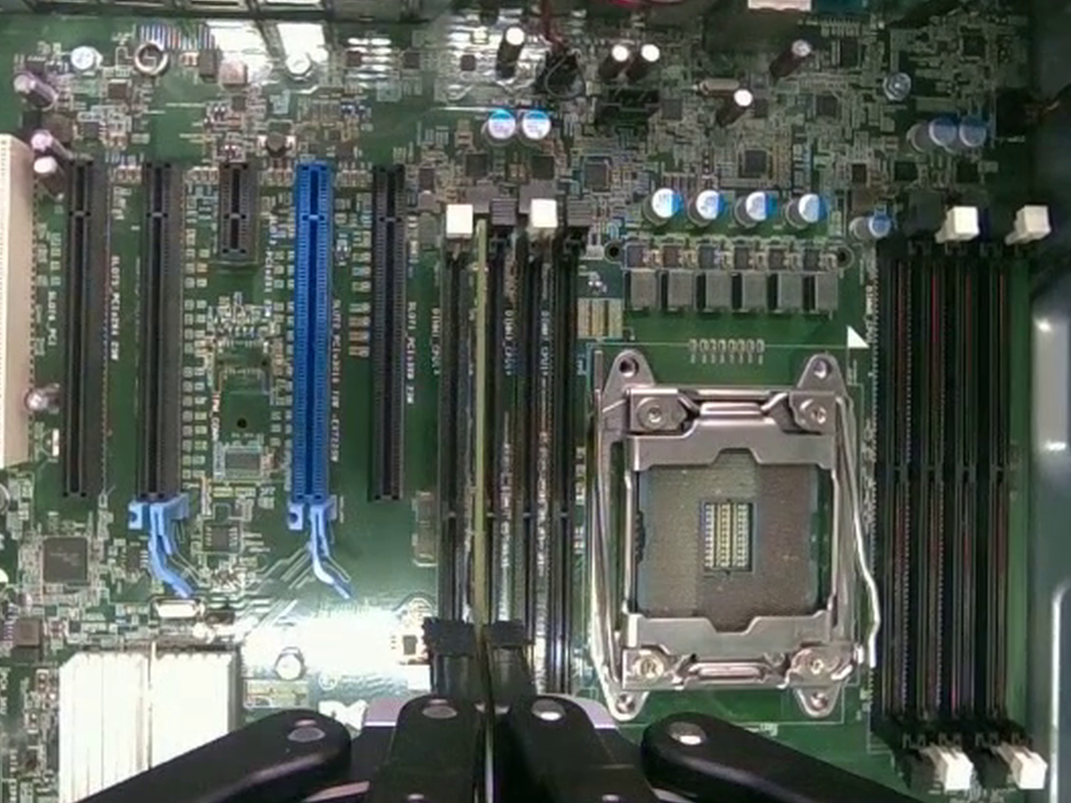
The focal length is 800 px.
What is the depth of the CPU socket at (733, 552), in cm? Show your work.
Real span ≈ 8.2 cm
Opposite edges: (733, 390), (733, 686)
Apparent span = 686 - 390 = 296 px
Depth = focal length * real span / apparent span = 800 * 8.2 / 296 = 22.2 cm
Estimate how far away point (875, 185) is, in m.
0.227
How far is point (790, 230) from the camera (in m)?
0.225
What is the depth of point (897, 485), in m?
0.224
